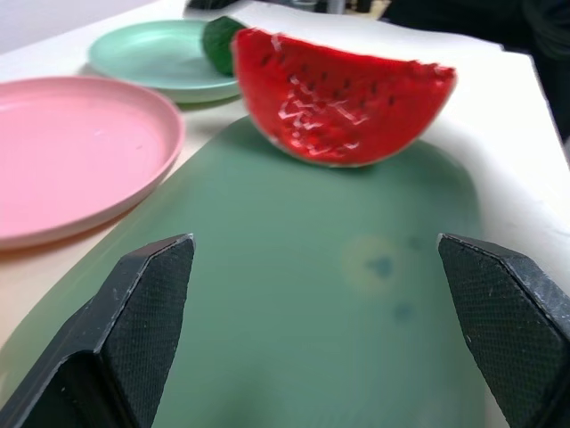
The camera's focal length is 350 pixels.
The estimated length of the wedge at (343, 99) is 5 inches.
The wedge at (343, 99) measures 3 inches across.
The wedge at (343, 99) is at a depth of 10 inches.
